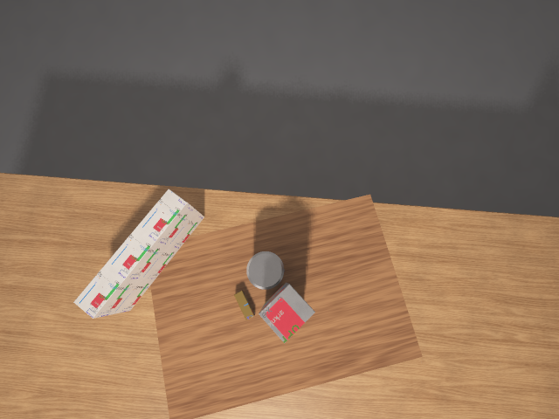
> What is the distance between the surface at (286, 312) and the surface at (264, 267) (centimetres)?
11.4
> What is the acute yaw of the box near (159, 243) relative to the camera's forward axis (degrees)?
35
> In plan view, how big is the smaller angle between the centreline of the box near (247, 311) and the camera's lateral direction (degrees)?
62
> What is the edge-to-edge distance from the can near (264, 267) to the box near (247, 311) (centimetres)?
3.1
